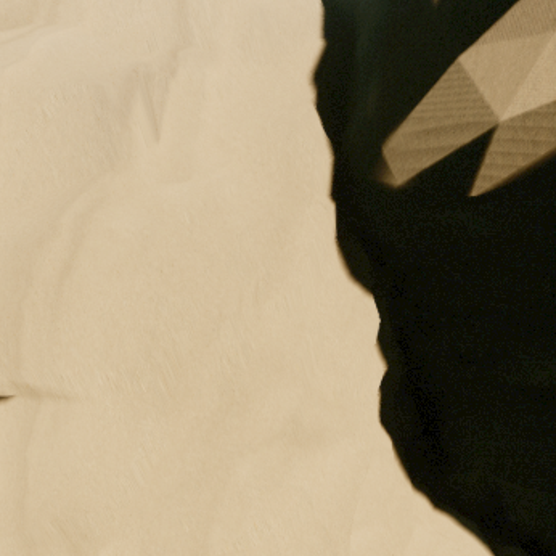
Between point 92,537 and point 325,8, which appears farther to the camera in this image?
point 325,8

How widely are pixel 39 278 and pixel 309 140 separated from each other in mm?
3663

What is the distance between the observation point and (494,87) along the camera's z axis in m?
4.52

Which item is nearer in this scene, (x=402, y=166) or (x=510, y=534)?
(x=402, y=166)

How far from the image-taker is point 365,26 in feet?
21.0

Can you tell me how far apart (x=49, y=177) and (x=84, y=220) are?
804 millimetres

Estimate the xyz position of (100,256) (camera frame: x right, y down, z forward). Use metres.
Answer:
(-1.94, -0.24, 5.34)

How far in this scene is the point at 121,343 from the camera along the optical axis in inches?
209

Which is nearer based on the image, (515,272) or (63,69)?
(63,69)

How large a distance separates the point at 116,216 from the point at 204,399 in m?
2.28

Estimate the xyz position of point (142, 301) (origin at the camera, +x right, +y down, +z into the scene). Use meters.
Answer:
(-1.46, 0.24, 5.32)

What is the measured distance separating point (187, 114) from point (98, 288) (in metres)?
2.57

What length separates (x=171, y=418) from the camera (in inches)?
227

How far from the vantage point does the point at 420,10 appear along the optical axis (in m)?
5.20

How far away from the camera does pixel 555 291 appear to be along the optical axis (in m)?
6.51

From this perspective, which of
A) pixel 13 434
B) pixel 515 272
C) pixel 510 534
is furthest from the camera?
pixel 510 534

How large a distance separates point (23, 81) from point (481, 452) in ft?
26.5

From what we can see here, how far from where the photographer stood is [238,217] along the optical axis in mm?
6017

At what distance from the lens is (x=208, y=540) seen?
5.55 m

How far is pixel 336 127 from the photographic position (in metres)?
7.31

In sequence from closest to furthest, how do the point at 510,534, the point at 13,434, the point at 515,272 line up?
1. the point at 13,434
2. the point at 515,272
3. the point at 510,534

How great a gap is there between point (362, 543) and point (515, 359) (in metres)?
3.16

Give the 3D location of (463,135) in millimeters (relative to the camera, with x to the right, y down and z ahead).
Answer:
(1611, -1292, 4851)
